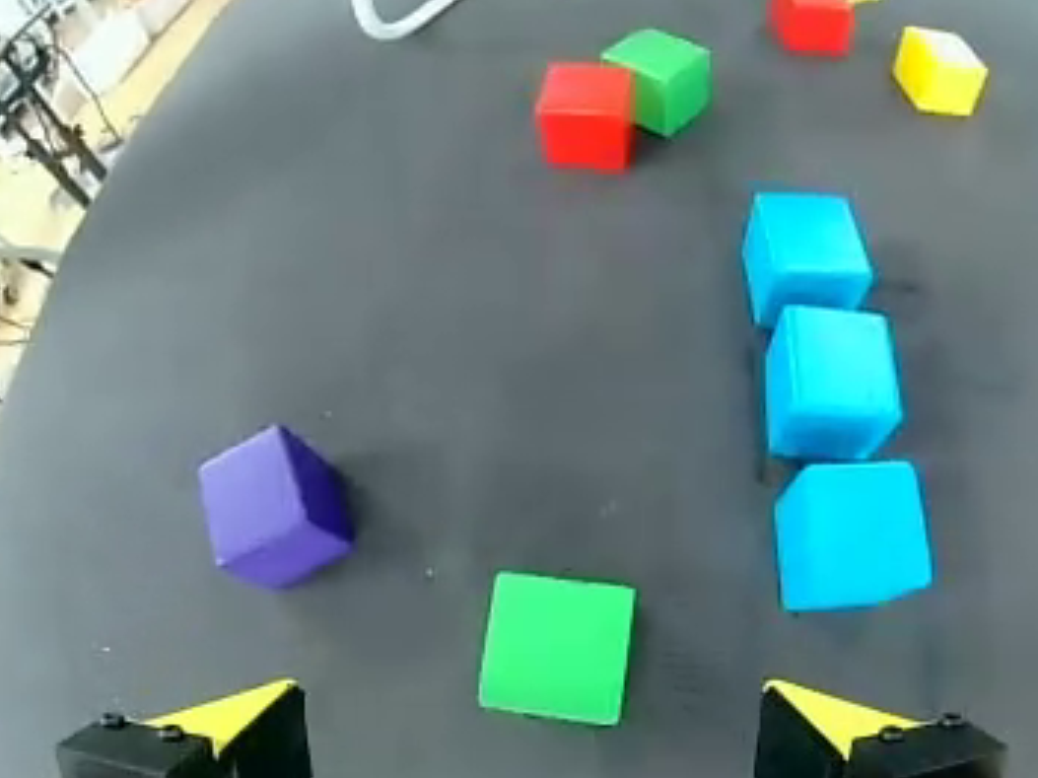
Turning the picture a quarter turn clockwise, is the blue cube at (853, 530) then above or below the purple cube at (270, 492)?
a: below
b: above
a
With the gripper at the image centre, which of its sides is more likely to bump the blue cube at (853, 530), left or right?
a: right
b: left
a
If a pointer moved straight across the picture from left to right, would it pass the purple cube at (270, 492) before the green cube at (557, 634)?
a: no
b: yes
b
